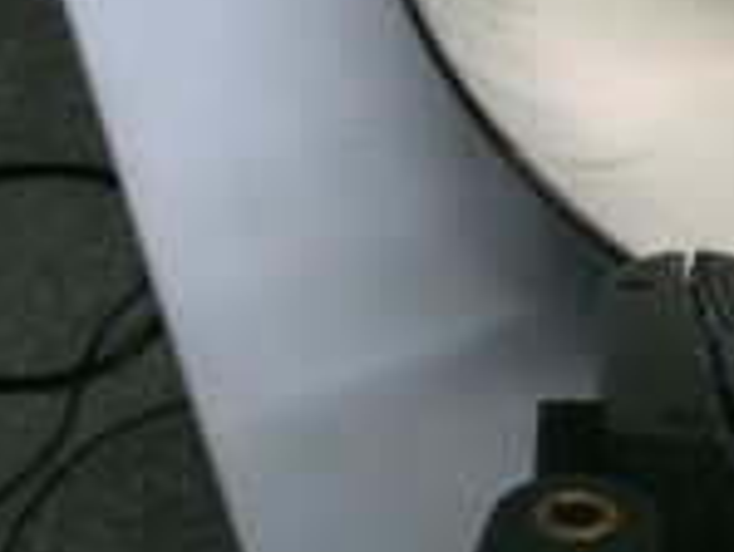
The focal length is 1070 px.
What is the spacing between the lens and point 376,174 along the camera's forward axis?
6.33 inches

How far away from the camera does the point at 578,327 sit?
0.478 ft

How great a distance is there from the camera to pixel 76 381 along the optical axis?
0.91m

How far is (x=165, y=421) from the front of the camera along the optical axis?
88.5cm

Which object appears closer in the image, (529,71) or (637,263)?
(637,263)

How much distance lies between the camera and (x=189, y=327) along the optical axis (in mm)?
154

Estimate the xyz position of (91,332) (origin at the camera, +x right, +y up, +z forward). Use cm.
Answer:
(-21.5, -4.6, 93.0)

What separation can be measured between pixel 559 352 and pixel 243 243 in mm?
47

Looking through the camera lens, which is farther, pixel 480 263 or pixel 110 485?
pixel 110 485

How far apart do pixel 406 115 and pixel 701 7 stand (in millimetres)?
48

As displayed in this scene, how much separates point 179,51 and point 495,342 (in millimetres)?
70

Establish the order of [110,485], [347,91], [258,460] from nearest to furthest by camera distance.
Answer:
[258,460] → [347,91] → [110,485]

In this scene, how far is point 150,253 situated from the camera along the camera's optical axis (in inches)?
6.29

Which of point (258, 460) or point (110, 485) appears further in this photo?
point (110, 485)

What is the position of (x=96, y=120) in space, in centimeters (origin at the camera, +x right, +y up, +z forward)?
(-23.2, 13.8, 102.1)

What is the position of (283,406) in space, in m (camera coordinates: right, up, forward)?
(-0.010, -0.017, 0.147)

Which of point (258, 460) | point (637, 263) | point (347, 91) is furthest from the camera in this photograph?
point (347, 91)

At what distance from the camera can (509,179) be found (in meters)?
0.16

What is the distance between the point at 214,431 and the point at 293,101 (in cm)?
5.2

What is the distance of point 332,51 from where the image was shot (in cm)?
17.2

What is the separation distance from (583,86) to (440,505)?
2.40 inches

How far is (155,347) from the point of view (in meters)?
0.92
